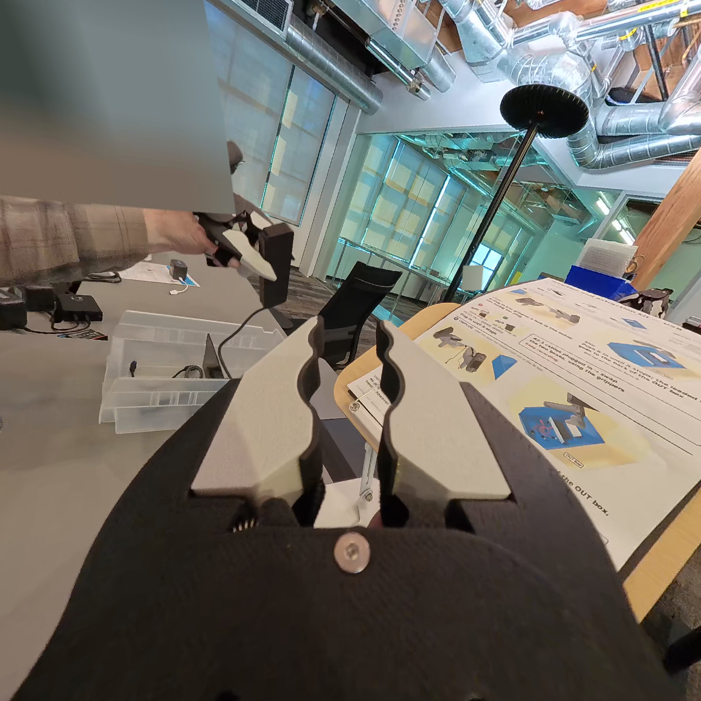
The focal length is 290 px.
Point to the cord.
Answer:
[234, 333]

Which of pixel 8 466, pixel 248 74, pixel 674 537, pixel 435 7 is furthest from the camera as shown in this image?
pixel 248 74

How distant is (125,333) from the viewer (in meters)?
0.523

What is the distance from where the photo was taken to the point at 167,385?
1.306 feet

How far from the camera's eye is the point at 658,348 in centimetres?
34.7

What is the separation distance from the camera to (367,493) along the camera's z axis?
1.434 feet

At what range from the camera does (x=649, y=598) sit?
20.5cm

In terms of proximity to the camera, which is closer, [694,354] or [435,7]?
[694,354]

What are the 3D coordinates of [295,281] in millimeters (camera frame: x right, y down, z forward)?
(-903, -1145, 4866)

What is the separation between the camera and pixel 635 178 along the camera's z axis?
9.700 feet

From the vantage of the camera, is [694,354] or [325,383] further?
[325,383]

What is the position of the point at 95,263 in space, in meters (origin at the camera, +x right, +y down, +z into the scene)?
(-0.319, -0.109, 0.368)

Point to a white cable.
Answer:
(179, 291)

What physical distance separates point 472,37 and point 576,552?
3743 mm

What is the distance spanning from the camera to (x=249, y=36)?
3790mm

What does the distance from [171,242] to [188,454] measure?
45.9 centimetres

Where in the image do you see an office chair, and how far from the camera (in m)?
(356, 295), 1.363 m

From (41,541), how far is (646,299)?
5.839 ft

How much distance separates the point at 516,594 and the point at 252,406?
0.069 m

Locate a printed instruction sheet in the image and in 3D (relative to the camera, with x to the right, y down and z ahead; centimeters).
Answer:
[569,379], at (23.7, 3.1, 31.9)

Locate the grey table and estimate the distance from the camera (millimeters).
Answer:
(49, 455), 352 millimeters

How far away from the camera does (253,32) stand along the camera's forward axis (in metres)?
3.758
